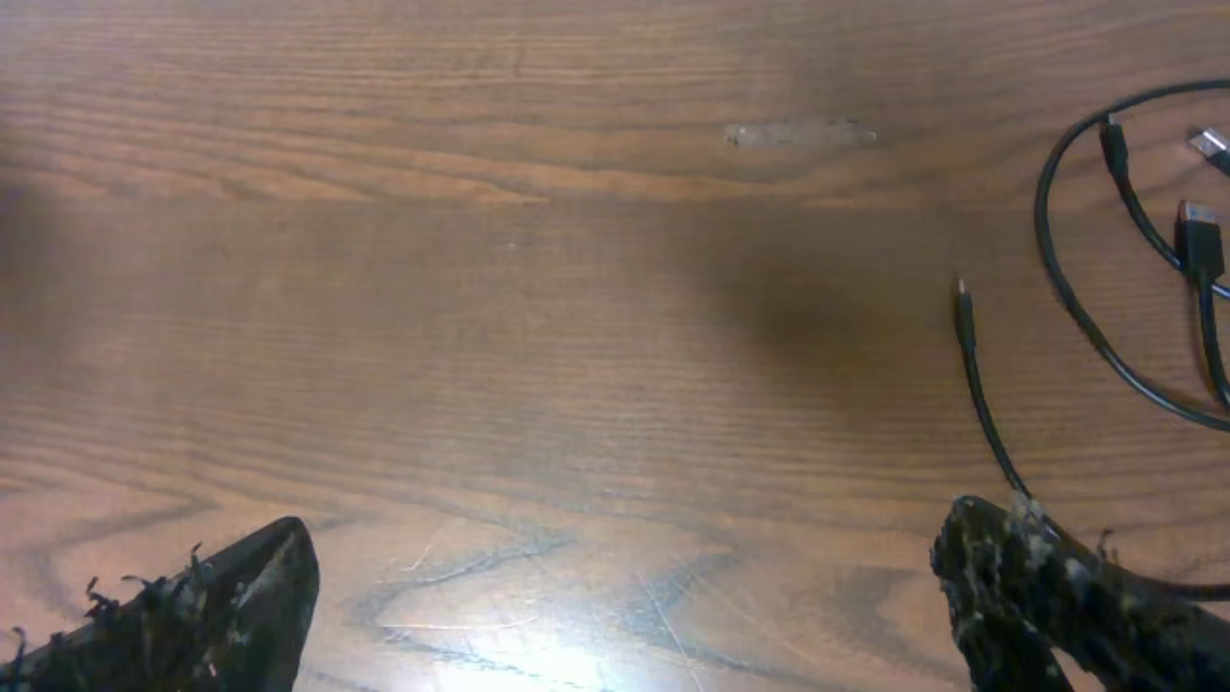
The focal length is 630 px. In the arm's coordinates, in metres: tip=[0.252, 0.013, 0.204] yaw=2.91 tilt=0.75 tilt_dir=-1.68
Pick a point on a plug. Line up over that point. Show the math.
Plug: pixel (1198, 231)
Going straight down, the gripper lands at: (660, 553)
Error right in the picture ≈ 0.266 m
Error up in the picture ≈ 0.151 m
Picture right, in the arm's axes = (cos(yaw), sin(yaw)) = (cos(2.91), sin(2.91)) = (-0.973, 0.230)
Picture up, in the arm's axes = (-sin(yaw), cos(yaw)) = (-0.230, -0.973)
Move = error right × picture right + error up × picture up = 0.266 × (-0.973, 0.230) + 0.151 × (-0.230, -0.973) = (-0.294, -0.086) m
New position = tip + move = (0.252, 0.013) + (-0.294, -0.086) = (-0.042, -0.073) m
Distance to move = √((-0.294)² + (-0.086)²) = 0.306 m
Lined up already (within 0.02 m)? 0.306 ≥ 0.02, so no
